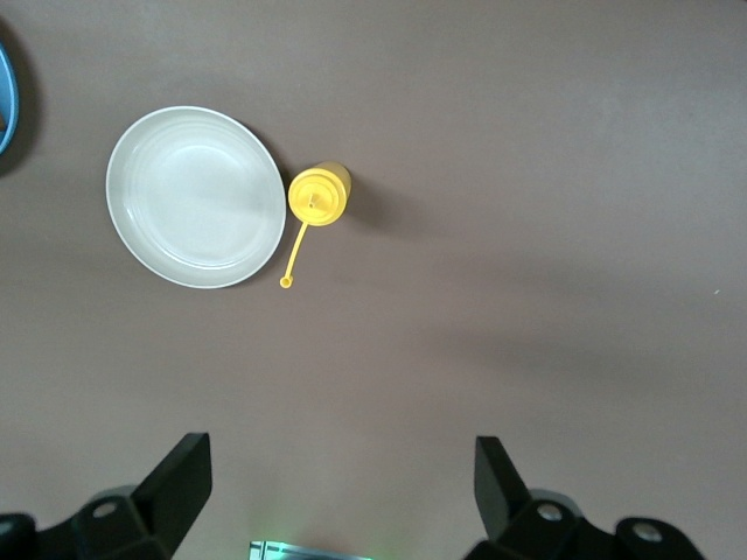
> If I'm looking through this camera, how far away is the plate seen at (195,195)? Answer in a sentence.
Seen from the camera, the plate seen at (195,195) lies at a depth of 50.8 centimeters.
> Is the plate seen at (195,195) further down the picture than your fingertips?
No.
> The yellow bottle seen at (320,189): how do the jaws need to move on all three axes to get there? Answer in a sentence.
For the jaws to reach the yellow bottle seen at (320,189), they need to travel 3.2 centimeters left, 10.9 centimeters up and 20.8 centimeters forward.
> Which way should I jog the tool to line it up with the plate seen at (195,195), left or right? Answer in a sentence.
With the gripper as reference, the plate seen at (195,195) sits to the left.
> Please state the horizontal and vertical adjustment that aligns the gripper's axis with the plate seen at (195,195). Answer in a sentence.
Aligning the claw with the plate seen at (195,195) in the gripper's frame takes 19.0 centimeters left and 11.6 centimeters up.
